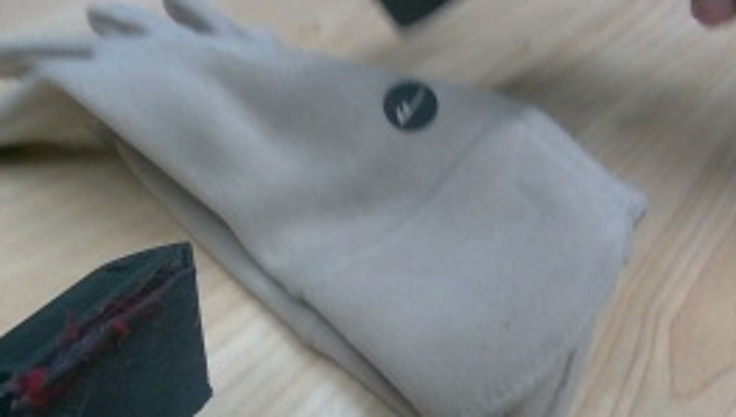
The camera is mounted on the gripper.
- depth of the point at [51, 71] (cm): 19
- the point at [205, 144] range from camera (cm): 18
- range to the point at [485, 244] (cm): 15
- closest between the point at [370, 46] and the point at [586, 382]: point at [586, 382]
